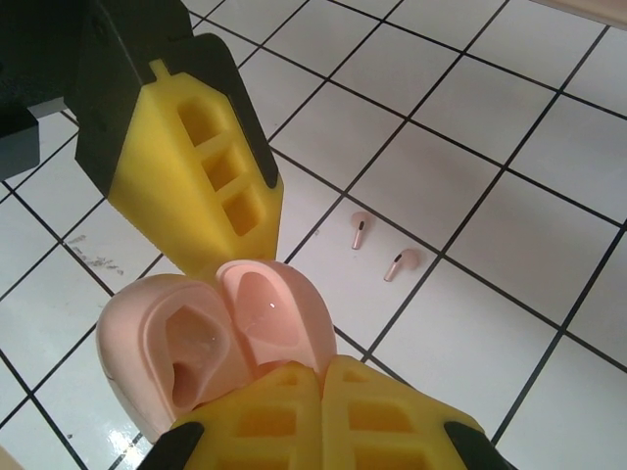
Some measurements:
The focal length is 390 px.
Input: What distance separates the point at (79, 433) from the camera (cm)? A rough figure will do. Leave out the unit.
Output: 30
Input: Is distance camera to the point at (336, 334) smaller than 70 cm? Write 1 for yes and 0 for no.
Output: 1
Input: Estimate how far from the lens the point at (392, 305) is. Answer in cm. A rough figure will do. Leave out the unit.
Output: 30
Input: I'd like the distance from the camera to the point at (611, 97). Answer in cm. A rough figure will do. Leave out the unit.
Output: 35
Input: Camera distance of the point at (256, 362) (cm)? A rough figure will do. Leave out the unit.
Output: 9
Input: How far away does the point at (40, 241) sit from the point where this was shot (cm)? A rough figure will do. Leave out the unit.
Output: 38
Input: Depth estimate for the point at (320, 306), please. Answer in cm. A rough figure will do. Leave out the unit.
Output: 9
